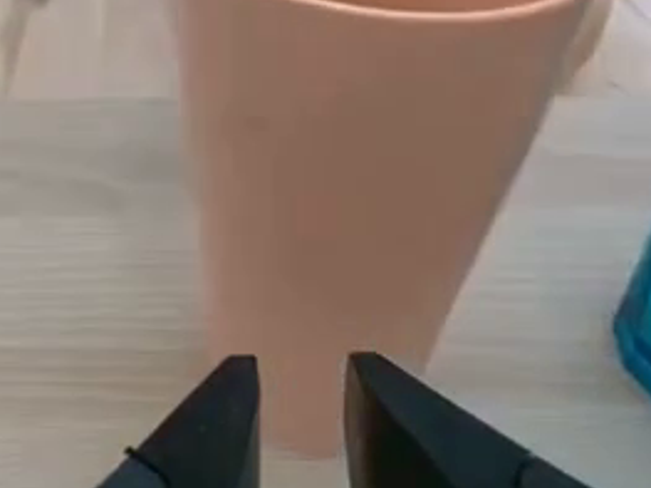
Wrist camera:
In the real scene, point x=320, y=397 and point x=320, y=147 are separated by 3.1 inches, point to point.
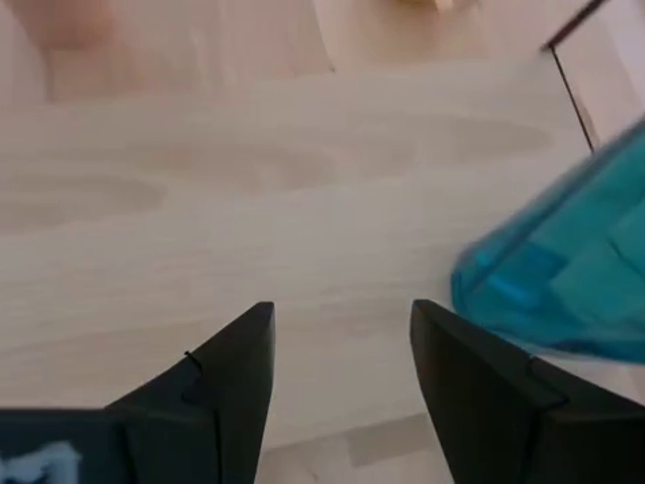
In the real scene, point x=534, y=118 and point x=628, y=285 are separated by 6.7 inches, point to point.
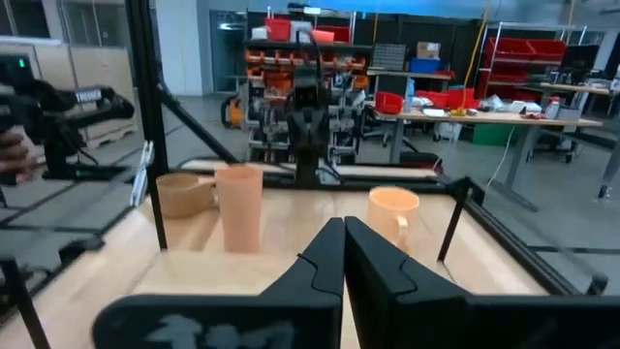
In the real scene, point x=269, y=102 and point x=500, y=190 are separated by 90.2 inches, point to point.
